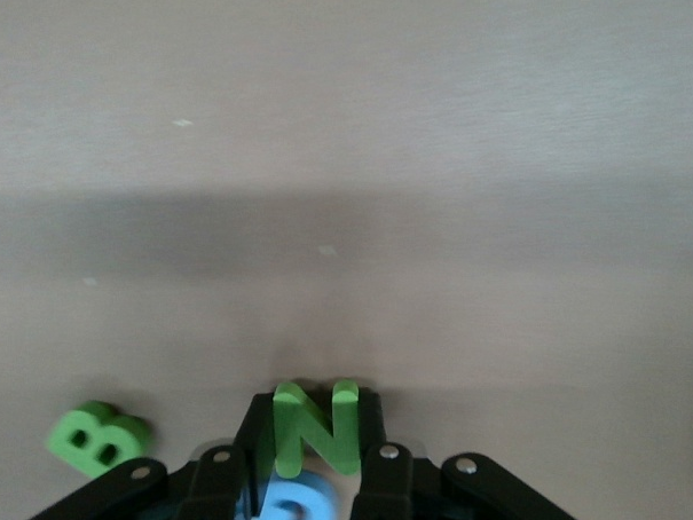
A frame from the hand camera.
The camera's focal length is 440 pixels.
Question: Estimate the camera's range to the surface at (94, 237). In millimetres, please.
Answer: 155

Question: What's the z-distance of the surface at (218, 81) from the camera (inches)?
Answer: 5.7

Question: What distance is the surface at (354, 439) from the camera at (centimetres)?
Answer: 14.8

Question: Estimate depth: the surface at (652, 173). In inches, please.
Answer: 5.7

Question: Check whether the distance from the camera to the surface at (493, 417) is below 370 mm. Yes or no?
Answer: yes

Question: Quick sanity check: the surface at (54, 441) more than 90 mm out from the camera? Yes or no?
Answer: yes

